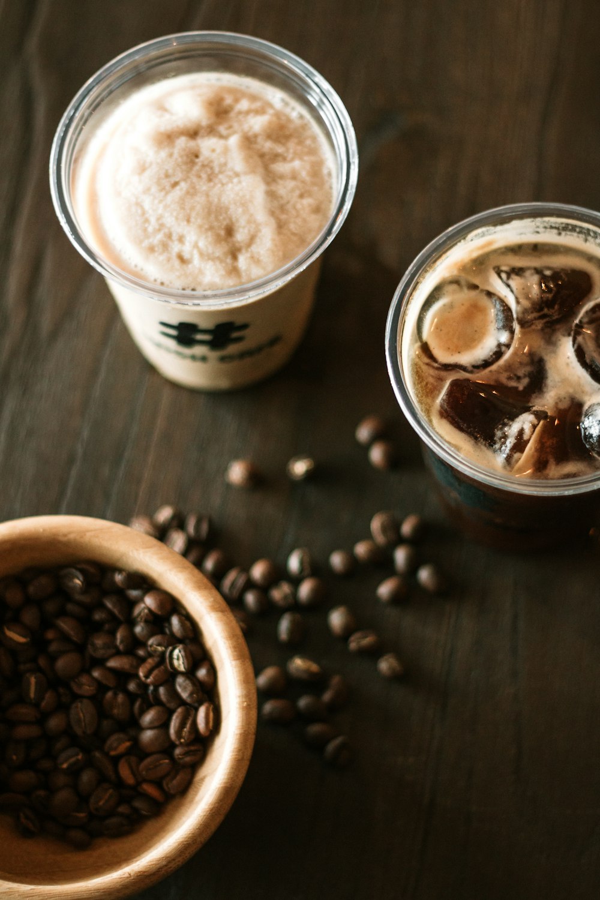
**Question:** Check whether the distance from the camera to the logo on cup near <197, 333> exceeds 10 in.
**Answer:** Yes.

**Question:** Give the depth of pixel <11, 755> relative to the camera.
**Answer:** Around 42.3 cm.

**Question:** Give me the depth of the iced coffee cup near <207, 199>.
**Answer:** Maybe 42.9 cm.

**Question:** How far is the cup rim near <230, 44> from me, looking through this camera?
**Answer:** Depth: 45.4 cm.

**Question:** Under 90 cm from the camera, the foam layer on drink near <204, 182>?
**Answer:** Yes.

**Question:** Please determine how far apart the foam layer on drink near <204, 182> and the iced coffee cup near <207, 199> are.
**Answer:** 0.6 cm

